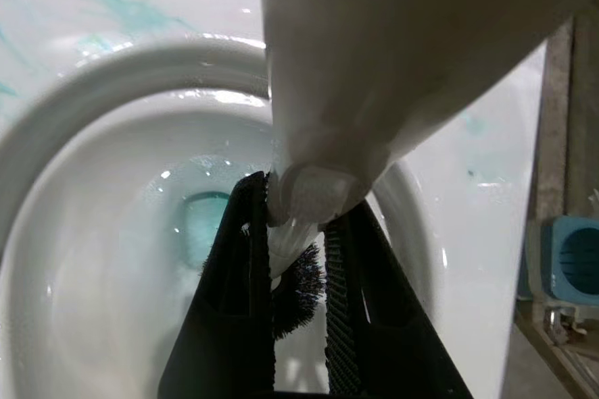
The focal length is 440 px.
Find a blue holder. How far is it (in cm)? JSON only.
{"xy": [588, 246], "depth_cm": 51.7}
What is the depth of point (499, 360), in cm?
25.2
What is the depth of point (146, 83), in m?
0.30
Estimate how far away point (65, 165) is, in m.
0.32
